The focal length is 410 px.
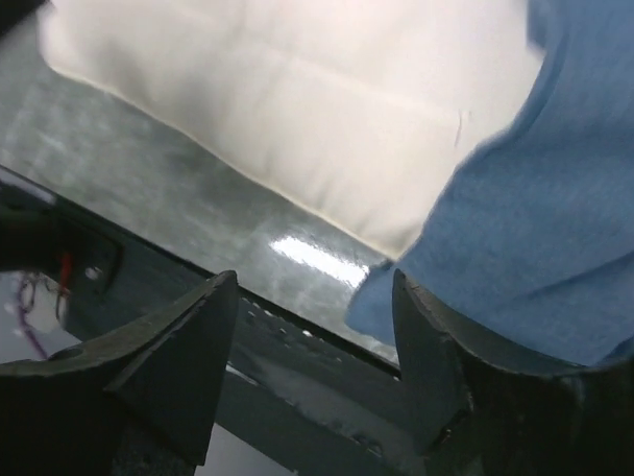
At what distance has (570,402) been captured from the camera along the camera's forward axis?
4.3 cm

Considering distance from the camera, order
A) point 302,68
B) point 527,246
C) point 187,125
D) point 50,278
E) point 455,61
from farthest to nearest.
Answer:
point 50,278
point 187,125
point 302,68
point 455,61
point 527,246

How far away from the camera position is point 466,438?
6.8cm

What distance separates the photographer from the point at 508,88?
0.19 m

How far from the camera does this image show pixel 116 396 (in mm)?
67

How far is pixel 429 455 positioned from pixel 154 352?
65mm

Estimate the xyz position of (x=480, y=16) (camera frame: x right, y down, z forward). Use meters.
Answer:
(0.081, -0.110, 0.198)

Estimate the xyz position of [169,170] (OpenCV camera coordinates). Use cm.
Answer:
(-14.1, -6.5, 39.4)

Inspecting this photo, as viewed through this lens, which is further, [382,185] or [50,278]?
[50,278]

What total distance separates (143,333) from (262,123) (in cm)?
19.8

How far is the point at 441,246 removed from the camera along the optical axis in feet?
0.60

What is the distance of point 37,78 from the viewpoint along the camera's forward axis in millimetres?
469

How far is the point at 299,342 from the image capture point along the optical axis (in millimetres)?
341

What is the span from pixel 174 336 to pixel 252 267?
0.887ft

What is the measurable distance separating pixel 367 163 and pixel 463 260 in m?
0.08

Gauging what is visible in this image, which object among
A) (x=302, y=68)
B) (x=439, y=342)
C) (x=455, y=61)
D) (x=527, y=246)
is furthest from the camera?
(x=302, y=68)

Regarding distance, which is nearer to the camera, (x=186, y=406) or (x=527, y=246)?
(x=186, y=406)

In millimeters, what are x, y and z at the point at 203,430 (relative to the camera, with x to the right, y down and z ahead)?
(-31, 53, 113)

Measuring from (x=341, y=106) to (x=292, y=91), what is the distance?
0.116ft

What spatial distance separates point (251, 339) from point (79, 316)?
0.696ft

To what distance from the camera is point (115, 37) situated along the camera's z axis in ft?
1.03

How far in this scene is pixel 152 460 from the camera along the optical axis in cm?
8.1

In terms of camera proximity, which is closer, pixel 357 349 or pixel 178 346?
pixel 178 346
